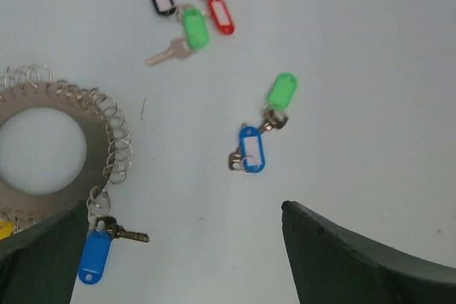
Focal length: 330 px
If the photo were cut vertically halfway between the green tag at <285, 86> and the small silver key at <179, 48>, would the small silver key at <179, 48> be on the right or left piece? Left
If this shot were displayed unmirrored, unlike a selfie preview, is the small silver key at <179, 48> on the left or right of the green tag at <285, 86>? Left
